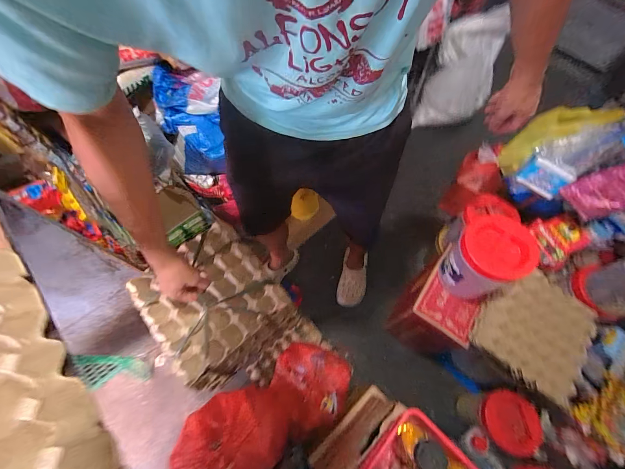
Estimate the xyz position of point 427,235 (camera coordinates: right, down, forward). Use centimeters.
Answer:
(53.4, 0.5, 131.2)

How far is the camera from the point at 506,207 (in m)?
0.848

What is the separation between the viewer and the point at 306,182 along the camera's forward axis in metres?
0.688

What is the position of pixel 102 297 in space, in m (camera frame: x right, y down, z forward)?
(-0.536, 0.161, 0.720)

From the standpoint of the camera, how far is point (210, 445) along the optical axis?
70.0cm

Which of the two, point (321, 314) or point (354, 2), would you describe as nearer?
point (354, 2)

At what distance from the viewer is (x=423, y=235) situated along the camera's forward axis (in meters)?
1.322

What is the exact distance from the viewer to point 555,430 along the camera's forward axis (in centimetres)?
82.5

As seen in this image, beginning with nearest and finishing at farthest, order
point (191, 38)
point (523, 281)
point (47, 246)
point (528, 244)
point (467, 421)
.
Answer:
point (191, 38)
point (47, 246)
point (528, 244)
point (523, 281)
point (467, 421)

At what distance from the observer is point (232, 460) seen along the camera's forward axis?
682 mm

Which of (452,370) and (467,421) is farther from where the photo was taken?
(452,370)

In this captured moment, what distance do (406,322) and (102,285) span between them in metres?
1.048

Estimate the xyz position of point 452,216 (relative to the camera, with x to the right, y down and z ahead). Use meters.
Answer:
(0.640, -0.082, 1.288)

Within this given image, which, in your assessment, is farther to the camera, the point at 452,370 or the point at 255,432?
the point at 452,370

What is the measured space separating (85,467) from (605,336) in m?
1.227

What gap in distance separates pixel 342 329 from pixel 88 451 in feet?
3.252

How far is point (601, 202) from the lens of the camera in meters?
0.689

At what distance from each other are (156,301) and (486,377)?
104.2cm

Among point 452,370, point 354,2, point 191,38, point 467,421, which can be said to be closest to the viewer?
point 354,2

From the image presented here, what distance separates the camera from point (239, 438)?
0.706 m

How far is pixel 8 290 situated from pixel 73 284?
0.390 meters

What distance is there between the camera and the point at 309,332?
3.569 feet

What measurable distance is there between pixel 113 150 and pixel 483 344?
0.897 m
